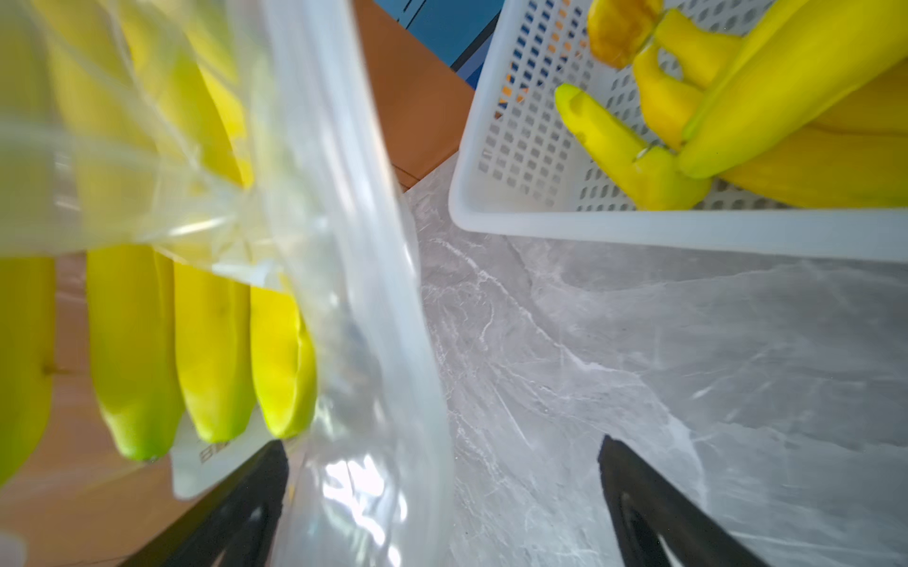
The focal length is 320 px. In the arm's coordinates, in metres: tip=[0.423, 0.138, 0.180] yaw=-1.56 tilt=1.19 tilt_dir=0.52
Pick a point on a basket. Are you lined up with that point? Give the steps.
Basket: at (540, 223)
Where the gripper would land if it went straight down: (668, 458)
Gap right in the image ≈ 0.004 m
Gap up in the image ≈ 0.108 m
Image right, in the arm's axes = (cos(yaw), sin(yaw)) = (cos(-1.56), sin(-1.56)) = (0.011, -1.000)
Image up, in the arm's axes = (-sin(yaw), cos(yaw)) = (1.000, 0.011)
Move = gap right × image right + gap up × image up = 0.004 × (0.011, -1.000) + 0.108 × (1.000, 0.011) = (0.108, -0.003) m
Goal = tip + move = (0.423, 0.138) + (0.108, -0.003) = (0.531, 0.135) m
Distance to move = √(0.108² + (-0.003)²) = 0.108 m
Lined up (within 0.02 m)? 0.108 ≥ 0.02, so no
